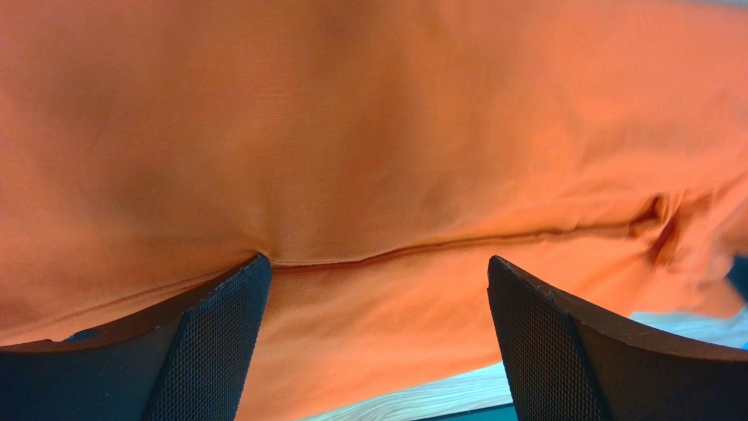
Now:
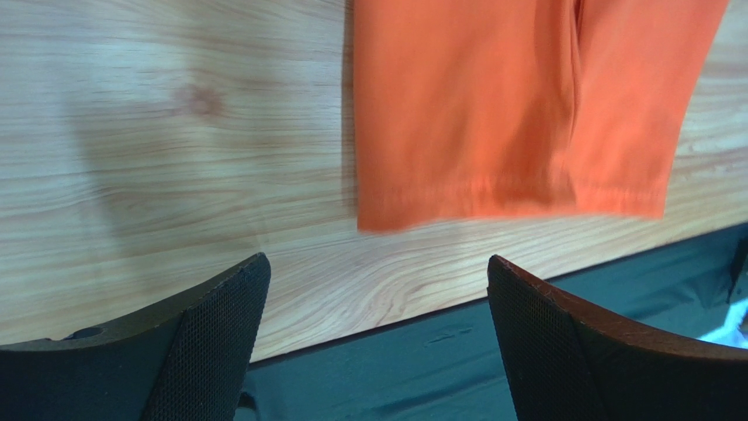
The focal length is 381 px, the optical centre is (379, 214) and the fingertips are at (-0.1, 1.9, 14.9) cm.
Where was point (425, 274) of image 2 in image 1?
[402, 403]
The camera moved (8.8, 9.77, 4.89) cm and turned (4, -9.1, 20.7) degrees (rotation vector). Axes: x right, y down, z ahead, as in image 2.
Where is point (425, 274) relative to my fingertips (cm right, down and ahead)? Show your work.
In image 1: (402, 403)
Lens distortion: small
Without the rotation = (402, 403) rotated by (-4, 9.1, -20.7) degrees = (541, 411)
Disparity in y = 411 - 274 = 137 px
Pixels from centre = 411 - 214 = 197 px
Depth = (focal length × move down - pixels from centre × move ahead) / disparity = (381 × 9.77 - 197 × 4.89) / 137 = (3722.37 - 963.33) / 137 = 2759.04 / 137 = 20.1 cm
Right of the camera = (x - centre x) × depth / focal length = (425 - 379) × 20.1 / 381 = 2.4 cm
Down from the camera = (y - centre y) × depth / focal length = (274 - 214) × 20.1 / 381 = 3.2 cm
From the fingertips = (right, down, depth) - fingertips = (2.4, 3.2, 20.1) - (-0.1, 1.9, 14.9) = (2.5, 1.3, 5.2) cm
Between the fingers? no
